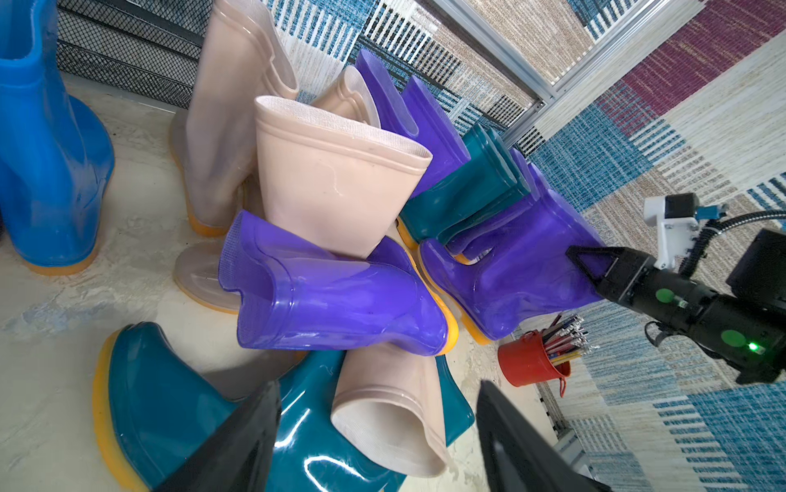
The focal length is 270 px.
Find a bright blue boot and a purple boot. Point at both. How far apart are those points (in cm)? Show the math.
Bright blue boot: pixel (55, 146), depth ≈ 18.5 cm
Purple boot: pixel (525, 281), depth ≈ 46.9 cm
Offset in the image plane ≈ 48.4 cm
Depth offset = 46.9 - 18.5 = 28.4 cm
Straight-line distance = √(offset in the image plane² + depth offset²) = √(48.4² + 28.4²) = 56.1 cm
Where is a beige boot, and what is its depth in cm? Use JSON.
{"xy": [399, 393], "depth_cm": 28.7}
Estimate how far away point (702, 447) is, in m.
0.538
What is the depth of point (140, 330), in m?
0.266
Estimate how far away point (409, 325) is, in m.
0.295
